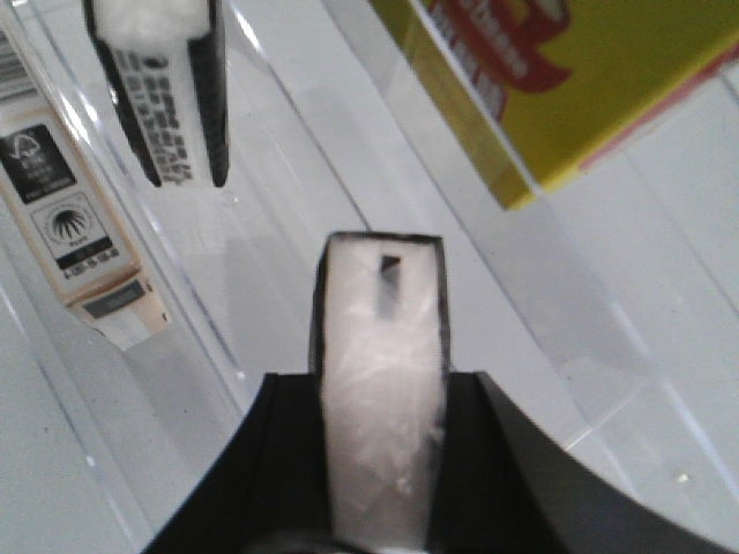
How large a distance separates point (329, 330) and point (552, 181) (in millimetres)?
54

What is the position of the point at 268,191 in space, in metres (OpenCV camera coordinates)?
(-0.047, -0.035, 0.275)

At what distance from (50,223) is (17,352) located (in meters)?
0.097

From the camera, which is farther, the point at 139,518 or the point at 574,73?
the point at 139,518

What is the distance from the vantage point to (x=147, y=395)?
238 mm

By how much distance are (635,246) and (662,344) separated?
0.055 m

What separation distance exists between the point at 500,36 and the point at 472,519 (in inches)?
3.21

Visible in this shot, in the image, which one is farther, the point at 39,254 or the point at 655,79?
the point at 39,254

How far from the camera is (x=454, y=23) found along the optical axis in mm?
113

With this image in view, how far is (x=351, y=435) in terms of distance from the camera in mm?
91

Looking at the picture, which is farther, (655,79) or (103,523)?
(103,523)

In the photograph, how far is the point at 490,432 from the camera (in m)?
0.098

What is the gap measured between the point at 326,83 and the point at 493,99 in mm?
200

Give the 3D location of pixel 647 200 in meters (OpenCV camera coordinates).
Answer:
(0.161, -0.036, 0.329)

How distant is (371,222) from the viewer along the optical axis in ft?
0.932

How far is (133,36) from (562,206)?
0.250 metres

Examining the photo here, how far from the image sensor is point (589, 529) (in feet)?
0.237

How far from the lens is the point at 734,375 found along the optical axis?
1.014ft

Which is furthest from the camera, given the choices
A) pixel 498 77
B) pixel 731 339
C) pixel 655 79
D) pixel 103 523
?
pixel 731 339

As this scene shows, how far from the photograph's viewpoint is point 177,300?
0.250 meters

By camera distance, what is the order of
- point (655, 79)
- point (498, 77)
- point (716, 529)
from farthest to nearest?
point (716, 529)
point (498, 77)
point (655, 79)

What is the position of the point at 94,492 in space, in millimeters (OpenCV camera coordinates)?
(-106, 89, 224)

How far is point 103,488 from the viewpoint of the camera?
0.739 ft
